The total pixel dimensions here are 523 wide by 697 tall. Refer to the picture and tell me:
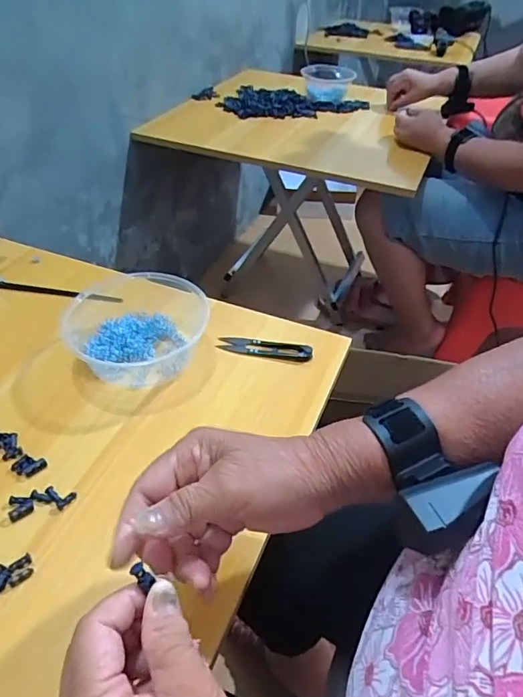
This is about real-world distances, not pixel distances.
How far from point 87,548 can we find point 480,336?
97.5 centimetres

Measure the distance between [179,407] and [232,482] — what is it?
0.21 metres

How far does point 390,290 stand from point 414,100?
462 millimetres

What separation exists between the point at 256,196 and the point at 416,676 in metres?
1.61

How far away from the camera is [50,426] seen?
44.9 centimetres

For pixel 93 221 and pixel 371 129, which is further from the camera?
pixel 371 129

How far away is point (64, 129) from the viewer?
813 mm

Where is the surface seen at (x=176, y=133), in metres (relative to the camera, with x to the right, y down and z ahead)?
(-0.168, -0.425, 0.955)

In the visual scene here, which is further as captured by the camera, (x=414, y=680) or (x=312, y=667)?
(x=312, y=667)

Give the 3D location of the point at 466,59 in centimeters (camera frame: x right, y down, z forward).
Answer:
(77.5, -109.4, 182.9)

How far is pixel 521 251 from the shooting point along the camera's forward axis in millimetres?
932

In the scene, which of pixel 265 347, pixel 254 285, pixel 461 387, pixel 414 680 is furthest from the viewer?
pixel 254 285

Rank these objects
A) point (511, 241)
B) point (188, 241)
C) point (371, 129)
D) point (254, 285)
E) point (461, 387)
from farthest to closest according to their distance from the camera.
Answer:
point (254, 285) → point (188, 241) → point (371, 129) → point (511, 241) → point (461, 387)

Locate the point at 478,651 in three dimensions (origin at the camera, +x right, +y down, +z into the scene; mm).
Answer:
(94, 131, 210)

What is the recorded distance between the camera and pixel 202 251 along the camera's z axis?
1482 millimetres

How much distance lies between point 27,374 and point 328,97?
1.00 meters

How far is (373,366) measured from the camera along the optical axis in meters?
0.94

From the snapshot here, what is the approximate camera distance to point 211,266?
1.55m

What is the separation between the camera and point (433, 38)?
173.3cm

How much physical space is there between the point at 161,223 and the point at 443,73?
2.437 feet

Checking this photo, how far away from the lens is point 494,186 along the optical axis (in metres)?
0.91

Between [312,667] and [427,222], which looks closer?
[312,667]

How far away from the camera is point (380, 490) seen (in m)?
0.30
